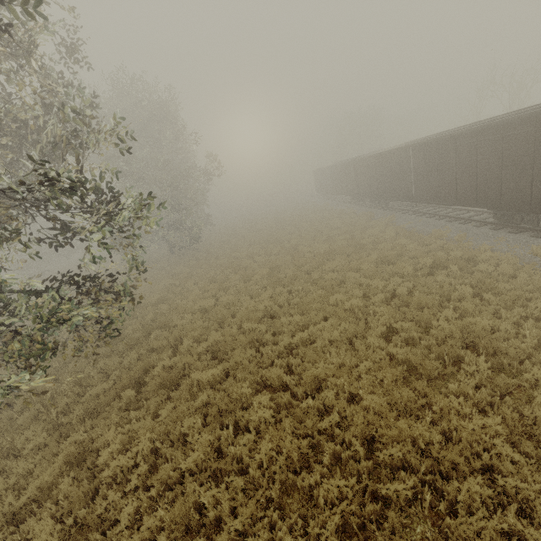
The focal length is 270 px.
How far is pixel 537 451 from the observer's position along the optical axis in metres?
4.45

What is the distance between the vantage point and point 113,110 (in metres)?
24.9

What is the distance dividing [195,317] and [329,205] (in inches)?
1168

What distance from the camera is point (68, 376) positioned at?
370 inches

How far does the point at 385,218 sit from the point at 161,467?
68.1ft

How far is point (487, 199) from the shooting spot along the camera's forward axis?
12.5 metres

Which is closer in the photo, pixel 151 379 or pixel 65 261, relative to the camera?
pixel 151 379

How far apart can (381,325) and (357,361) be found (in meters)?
1.89

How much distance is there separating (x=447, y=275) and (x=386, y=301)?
294cm

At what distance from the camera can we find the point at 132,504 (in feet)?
17.1

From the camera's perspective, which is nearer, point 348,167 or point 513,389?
point 513,389

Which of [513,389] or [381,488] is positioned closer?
[381,488]

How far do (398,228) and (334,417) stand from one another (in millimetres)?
14814

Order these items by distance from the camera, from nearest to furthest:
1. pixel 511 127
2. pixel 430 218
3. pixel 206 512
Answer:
pixel 206 512, pixel 511 127, pixel 430 218

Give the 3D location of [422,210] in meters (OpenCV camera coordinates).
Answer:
(11.58, -4.61, 20.64)

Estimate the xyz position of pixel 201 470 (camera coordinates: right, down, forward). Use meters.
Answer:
(-1.42, 4.12, 5.57)

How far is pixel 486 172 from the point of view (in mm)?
12203

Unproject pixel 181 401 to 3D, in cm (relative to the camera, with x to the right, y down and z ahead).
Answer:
(-241, 353, 731)

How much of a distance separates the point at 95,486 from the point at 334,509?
4956mm

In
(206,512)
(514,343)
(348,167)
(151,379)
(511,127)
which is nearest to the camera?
(206,512)

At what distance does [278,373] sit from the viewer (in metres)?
7.39

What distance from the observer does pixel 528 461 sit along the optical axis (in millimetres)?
4277

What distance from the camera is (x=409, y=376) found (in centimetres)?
662
